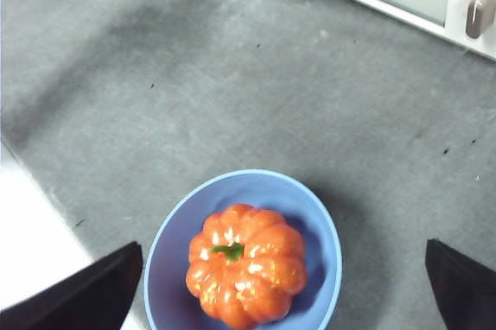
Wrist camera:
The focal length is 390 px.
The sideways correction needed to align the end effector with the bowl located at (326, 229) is 2.9 centimeters to the right.
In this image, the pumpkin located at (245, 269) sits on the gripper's left.
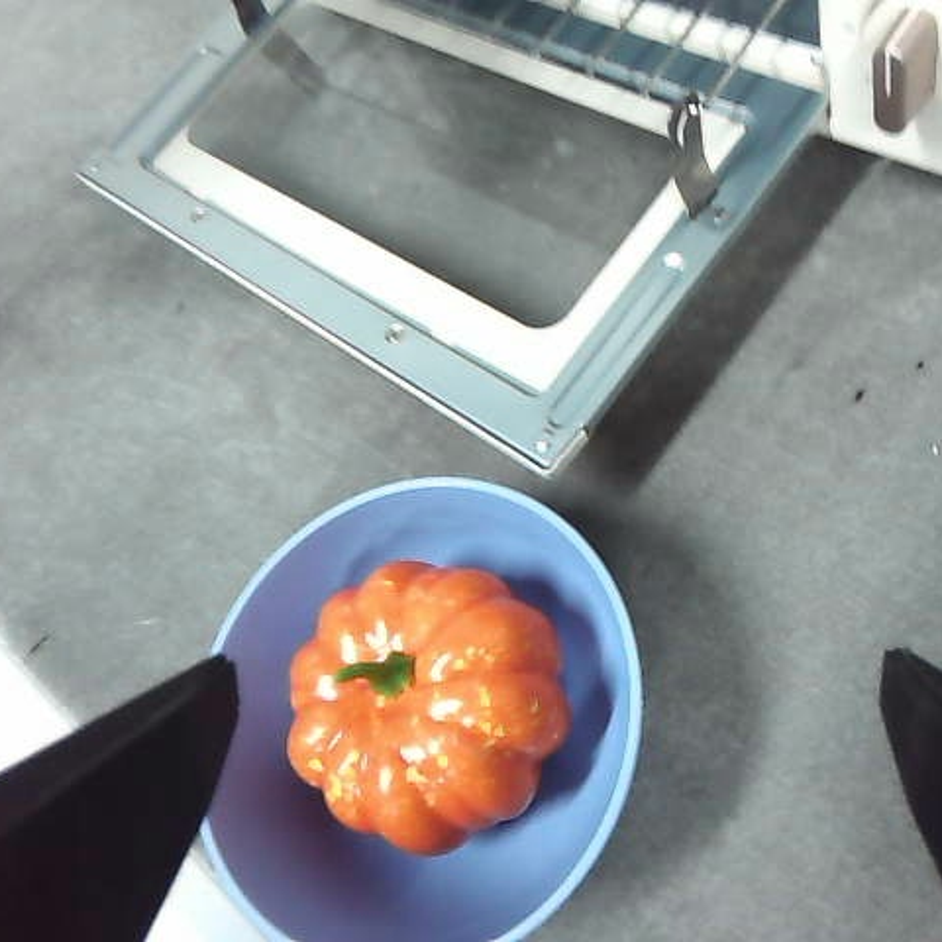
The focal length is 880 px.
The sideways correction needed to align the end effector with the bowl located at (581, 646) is 0.7 centimeters to the right.
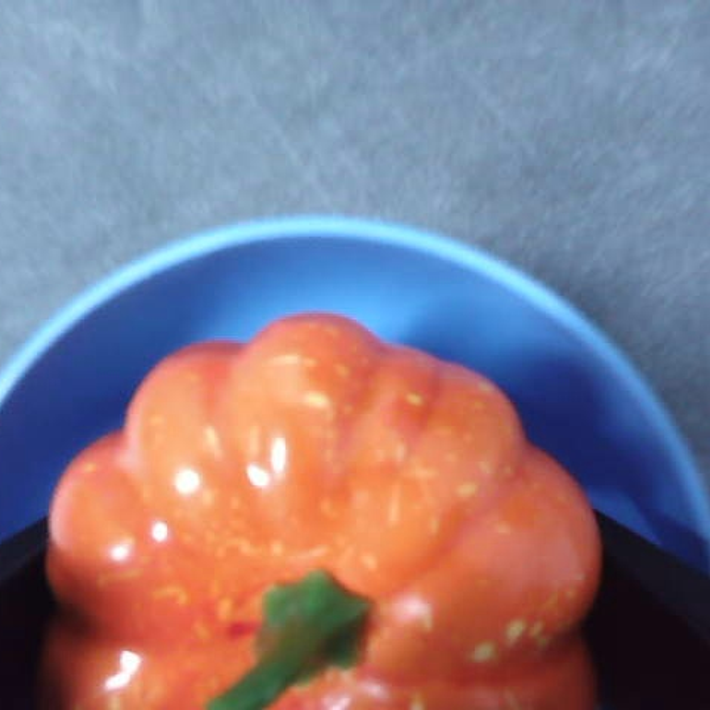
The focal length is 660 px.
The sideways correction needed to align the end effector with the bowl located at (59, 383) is 5.1 centimeters to the left.
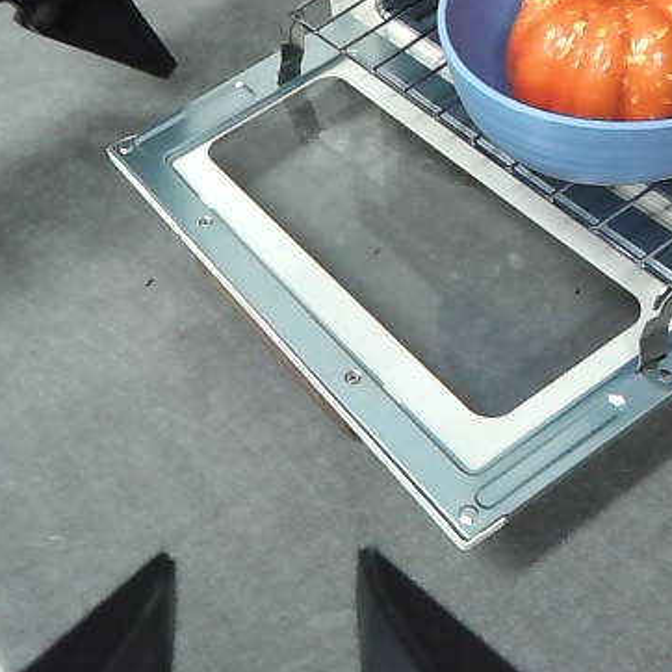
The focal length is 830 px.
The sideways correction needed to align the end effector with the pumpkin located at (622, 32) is 12.5 centimeters to the right.
